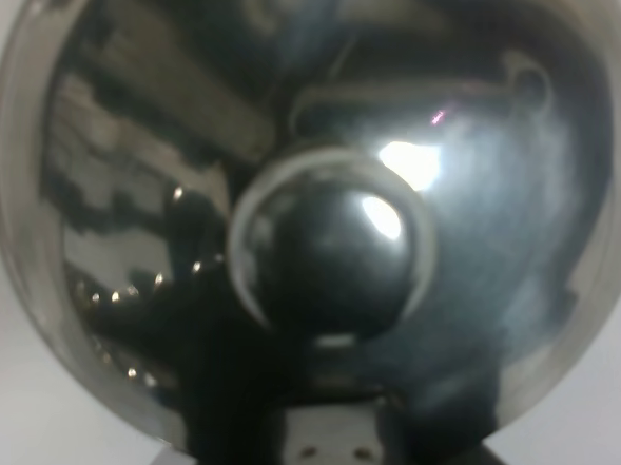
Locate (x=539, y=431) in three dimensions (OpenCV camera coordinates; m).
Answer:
(0.110, 0.096, 0.310)

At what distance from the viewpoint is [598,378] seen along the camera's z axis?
0.307 m

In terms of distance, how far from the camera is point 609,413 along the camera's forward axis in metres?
0.308

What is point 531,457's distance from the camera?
0.310m

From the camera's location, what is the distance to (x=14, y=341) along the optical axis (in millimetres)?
230

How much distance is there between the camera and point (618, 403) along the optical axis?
307 mm

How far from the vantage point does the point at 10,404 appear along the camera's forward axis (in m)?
0.251

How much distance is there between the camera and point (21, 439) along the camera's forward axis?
0.886ft

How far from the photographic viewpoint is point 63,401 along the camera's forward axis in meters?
0.273

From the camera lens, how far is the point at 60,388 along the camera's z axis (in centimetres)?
26.6

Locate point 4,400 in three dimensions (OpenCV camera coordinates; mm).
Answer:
(-118, 65, 247)

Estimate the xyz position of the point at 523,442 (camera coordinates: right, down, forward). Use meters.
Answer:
(0.103, 0.101, 0.312)
